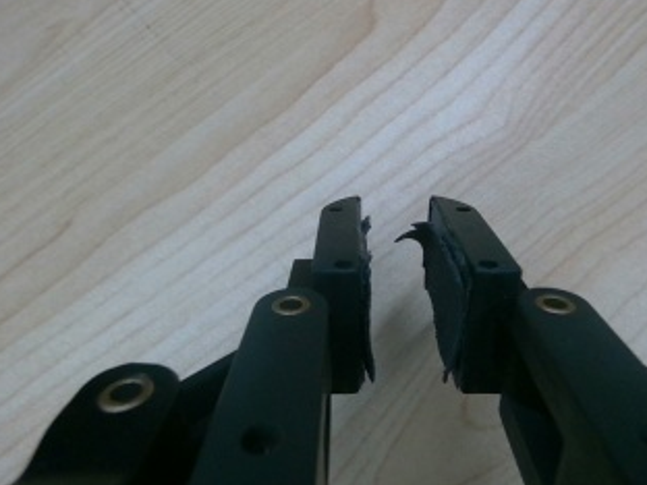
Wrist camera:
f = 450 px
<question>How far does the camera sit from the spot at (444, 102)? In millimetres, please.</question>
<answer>Around 145 millimetres.</answer>
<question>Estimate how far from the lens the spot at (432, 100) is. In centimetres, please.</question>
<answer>It's roughly 14.6 centimetres from the lens.</answer>
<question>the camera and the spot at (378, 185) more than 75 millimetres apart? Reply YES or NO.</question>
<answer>YES.</answer>
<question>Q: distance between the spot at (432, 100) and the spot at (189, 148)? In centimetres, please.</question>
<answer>8.5 centimetres or so.</answer>
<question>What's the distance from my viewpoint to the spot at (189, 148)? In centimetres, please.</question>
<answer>Depth: 16.1 centimetres.</answer>
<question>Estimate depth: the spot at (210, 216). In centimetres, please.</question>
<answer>Somewhere near 14.8 centimetres.</answer>
